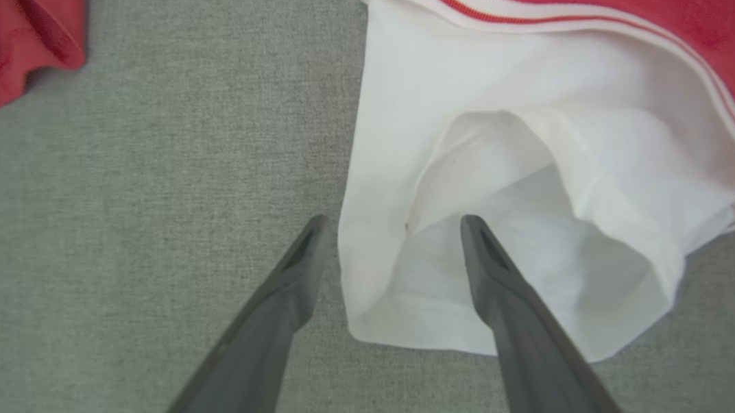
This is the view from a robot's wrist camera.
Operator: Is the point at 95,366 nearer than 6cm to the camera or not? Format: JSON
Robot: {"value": false}
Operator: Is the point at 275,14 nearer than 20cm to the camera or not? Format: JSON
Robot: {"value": true}
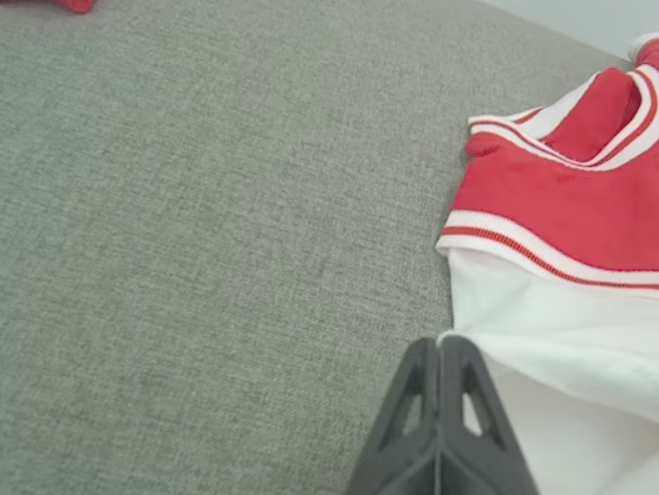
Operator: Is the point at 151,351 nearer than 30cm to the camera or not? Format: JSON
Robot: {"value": true}
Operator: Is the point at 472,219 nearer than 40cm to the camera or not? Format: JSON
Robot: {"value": true}
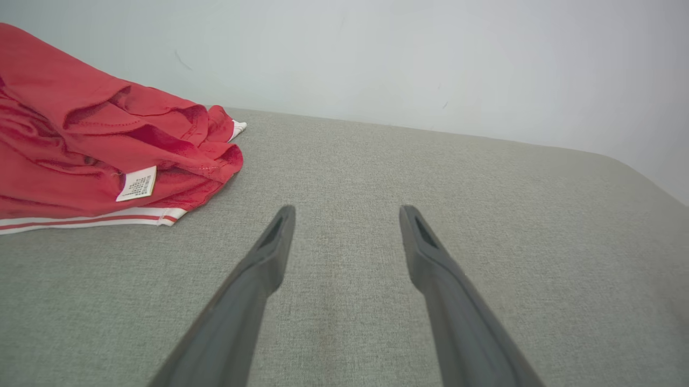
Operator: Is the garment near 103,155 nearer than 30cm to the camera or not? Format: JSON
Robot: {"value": true}
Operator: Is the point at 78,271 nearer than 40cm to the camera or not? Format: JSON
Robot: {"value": true}
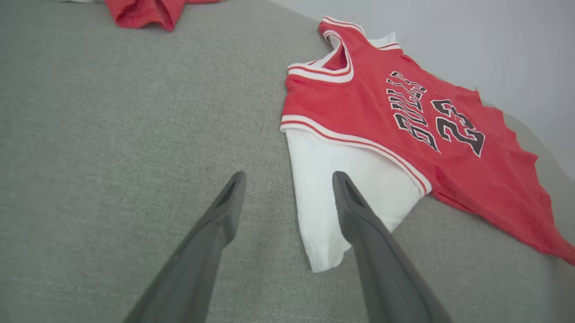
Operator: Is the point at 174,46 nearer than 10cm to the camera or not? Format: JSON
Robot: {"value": false}
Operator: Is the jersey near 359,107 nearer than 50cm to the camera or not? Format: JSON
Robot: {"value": true}
